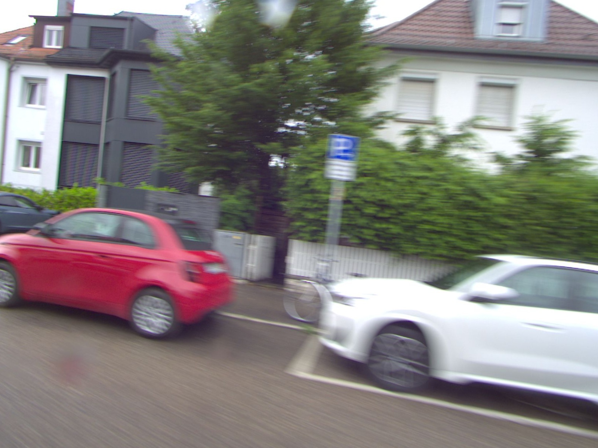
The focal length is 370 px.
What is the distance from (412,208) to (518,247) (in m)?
2.28

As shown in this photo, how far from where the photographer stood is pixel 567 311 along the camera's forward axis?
12.5 ft

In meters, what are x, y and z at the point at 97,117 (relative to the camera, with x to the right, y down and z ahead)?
(-9.83, -4.98, 17.94)

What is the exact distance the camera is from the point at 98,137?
700 inches

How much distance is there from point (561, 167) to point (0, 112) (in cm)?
2278

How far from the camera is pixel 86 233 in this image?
5.16 meters

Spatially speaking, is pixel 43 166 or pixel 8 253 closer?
pixel 8 253

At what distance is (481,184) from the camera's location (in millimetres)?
7752

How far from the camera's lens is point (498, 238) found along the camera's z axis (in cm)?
753

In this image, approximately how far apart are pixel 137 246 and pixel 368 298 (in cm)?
297

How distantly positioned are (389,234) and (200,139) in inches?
243

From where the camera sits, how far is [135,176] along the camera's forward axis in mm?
16209

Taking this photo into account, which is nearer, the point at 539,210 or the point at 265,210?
the point at 539,210

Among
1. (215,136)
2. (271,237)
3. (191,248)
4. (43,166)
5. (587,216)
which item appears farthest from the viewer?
(43,166)

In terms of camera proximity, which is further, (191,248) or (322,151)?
(322,151)

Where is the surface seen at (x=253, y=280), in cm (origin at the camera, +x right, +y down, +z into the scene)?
(-110, 133, 895)

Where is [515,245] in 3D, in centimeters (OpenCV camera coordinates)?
(443, 43, 760)

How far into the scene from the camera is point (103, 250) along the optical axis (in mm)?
4683

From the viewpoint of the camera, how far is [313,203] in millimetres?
8261

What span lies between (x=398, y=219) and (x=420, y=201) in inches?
23.4

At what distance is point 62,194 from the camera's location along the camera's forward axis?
14545mm

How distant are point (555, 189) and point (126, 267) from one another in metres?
7.87

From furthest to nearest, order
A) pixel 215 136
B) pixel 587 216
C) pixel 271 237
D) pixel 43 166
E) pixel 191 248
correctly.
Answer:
pixel 43 166
pixel 271 237
pixel 215 136
pixel 587 216
pixel 191 248
